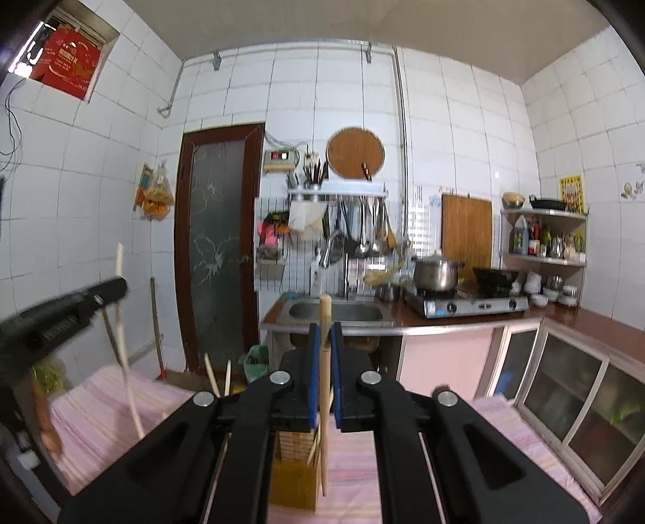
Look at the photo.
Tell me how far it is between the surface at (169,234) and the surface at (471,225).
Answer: Around 2.15 meters.
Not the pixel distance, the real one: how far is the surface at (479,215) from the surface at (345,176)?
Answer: Estimated: 0.98 meters.
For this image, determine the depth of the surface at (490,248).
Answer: Roughly 1.49 meters from the viewpoint.
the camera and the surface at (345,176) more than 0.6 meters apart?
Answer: yes
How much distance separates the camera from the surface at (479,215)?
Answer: Around 1.48 meters.
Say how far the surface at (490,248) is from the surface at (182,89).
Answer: Roughly 2.72 meters in a straight line.
